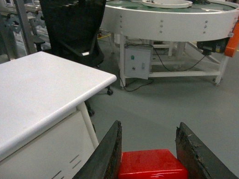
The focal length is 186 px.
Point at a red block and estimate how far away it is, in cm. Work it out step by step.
Position in the image: (152, 172)
Edges: (119, 171), (187, 171)
Span in pixels = 187 - 119 = 68 px
Actual span ≈ 3.0 cm
Distance = focal length · actual span / span in pixels = 186 · 3.0 / 68 = 8.2 cm
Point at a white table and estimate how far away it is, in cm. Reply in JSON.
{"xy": [31, 93], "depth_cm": 60.6}
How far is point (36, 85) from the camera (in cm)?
64.8
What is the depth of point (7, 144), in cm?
42.7
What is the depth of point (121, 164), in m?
0.09
